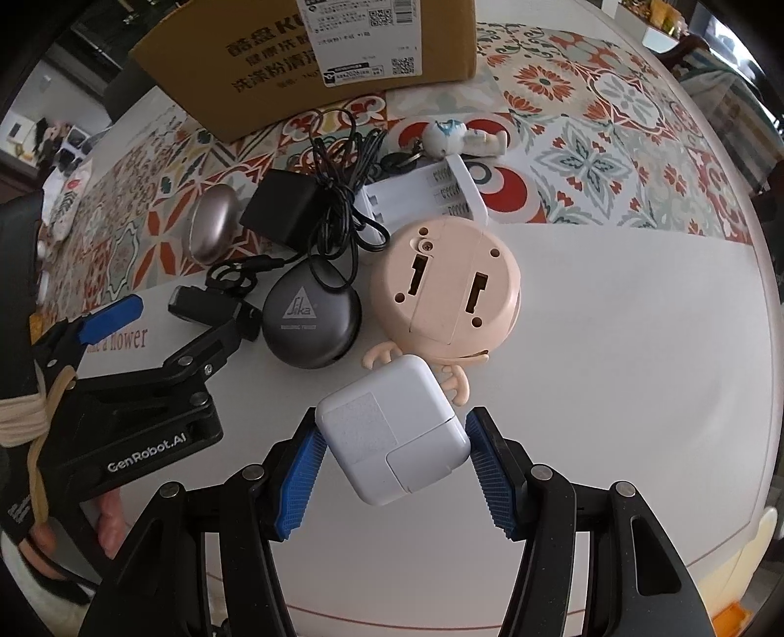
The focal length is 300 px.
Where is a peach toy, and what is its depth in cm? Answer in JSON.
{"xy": [444, 286], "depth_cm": 12.2}
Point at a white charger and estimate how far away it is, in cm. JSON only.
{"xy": [392, 434], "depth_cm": 9.2}
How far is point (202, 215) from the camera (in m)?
0.17
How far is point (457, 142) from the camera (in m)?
0.14
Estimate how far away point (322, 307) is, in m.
0.14
